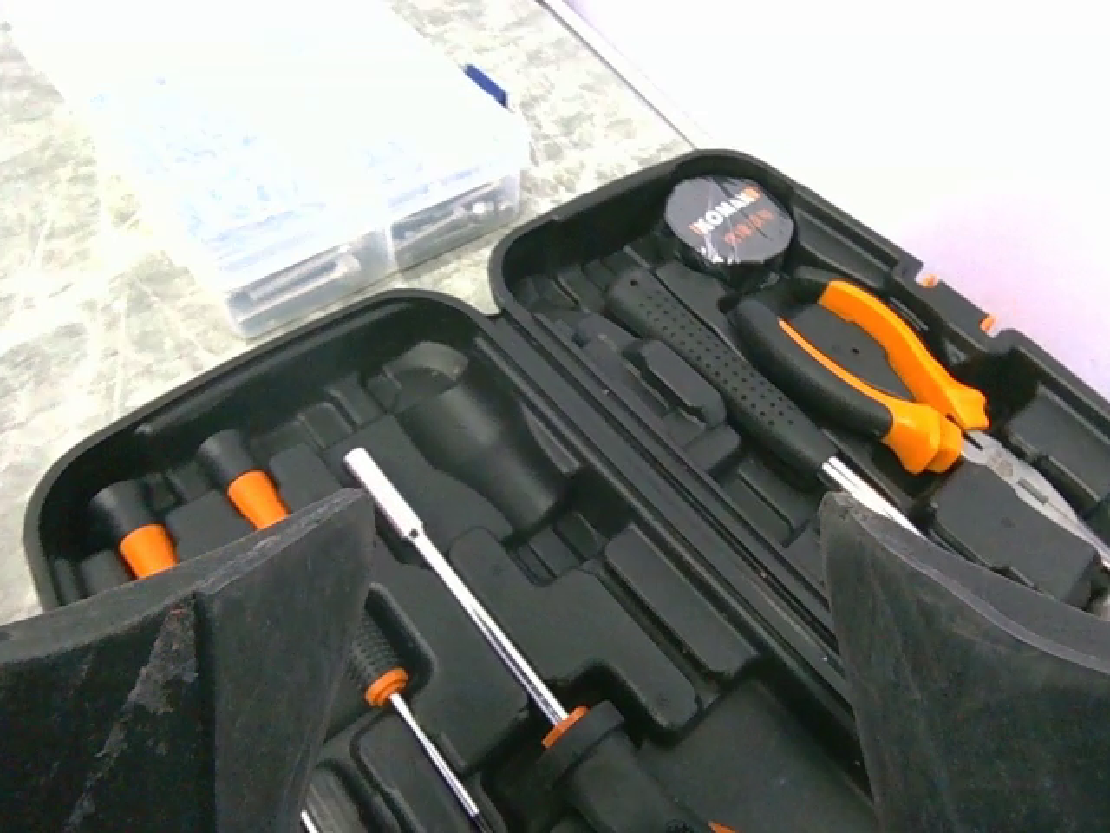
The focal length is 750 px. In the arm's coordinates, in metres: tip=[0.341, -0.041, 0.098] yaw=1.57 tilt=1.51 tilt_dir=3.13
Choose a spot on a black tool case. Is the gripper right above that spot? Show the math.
Black tool case: pixel (618, 519)
Going straight down, the gripper lands at: (581, 632)
Offset right in the image ≈ 0.010 m
Offset up in the image ≈ 0.038 m
Image right, in the arm's axes = (cos(yaw), sin(yaw)) = (cos(1.57), sin(1.57)) = (0.001, 1.000)
Image up, in the arm's axes = (-sin(yaw), cos(yaw)) = (-1.000, 0.001)
Move = offset right × image right + offset up × image up = 0.010 × (0.001, 1.000) + 0.038 × (-1.000, 0.001) = (-0.038, 0.010) m
Target = tip + move = (0.341, -0.041) + (-0.038, 0.010) = (0.303, -0.031) m
Length of the move = √((-0.038)² + 0.010²) = 0.039 m
Lined up (within 0.02 m)? 0.039 ≥ 0.02, so no
